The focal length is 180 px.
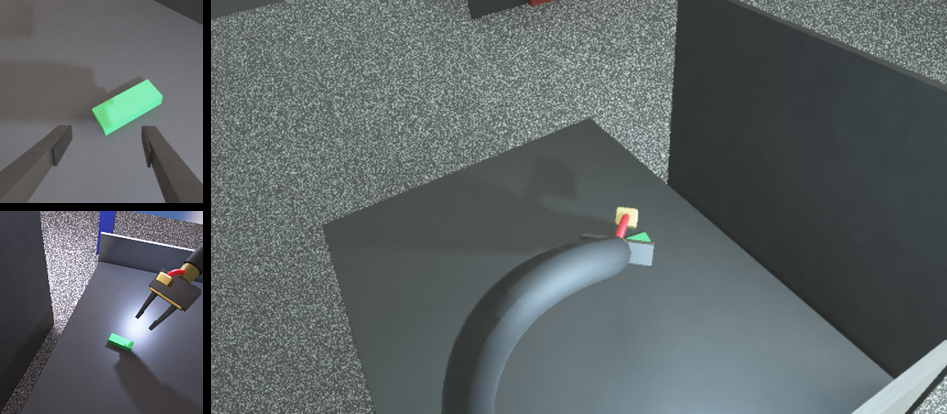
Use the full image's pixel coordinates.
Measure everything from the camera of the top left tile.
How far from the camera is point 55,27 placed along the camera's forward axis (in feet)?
1.044

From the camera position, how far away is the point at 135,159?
0.603 feet

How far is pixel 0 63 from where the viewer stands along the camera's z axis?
288 mm

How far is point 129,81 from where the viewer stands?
0.236 meters

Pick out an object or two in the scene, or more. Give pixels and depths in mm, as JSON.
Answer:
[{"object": "block", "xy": [127, 106], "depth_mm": 199}]

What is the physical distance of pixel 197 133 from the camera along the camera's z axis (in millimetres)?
187

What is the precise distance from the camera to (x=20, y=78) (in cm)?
26.5

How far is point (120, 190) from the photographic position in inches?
6.79

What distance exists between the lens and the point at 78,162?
19.2 centimetres
